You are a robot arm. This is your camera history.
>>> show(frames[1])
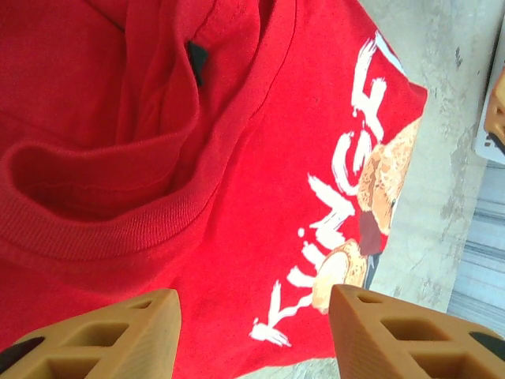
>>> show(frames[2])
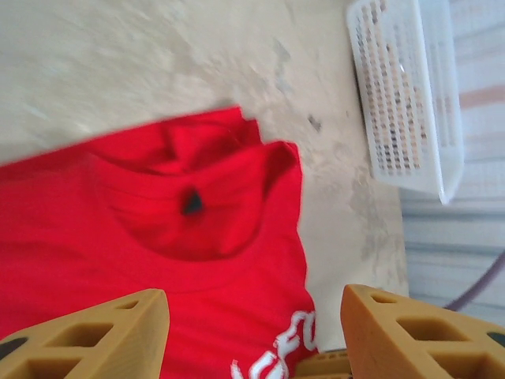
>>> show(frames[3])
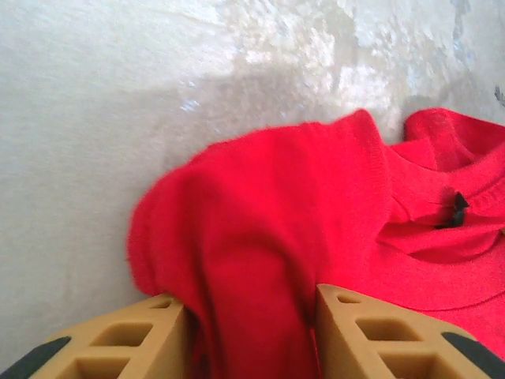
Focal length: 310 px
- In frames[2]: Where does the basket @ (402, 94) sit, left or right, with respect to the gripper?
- Right.
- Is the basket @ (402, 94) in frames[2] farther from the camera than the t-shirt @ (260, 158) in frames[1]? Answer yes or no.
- Yes.
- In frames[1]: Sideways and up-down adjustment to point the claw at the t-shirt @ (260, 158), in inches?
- Right: 0.2 in and up: 0.6 in.
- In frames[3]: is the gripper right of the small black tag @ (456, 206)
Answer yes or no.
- No.
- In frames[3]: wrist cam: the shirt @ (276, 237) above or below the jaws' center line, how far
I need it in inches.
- Up: 1.0 in.
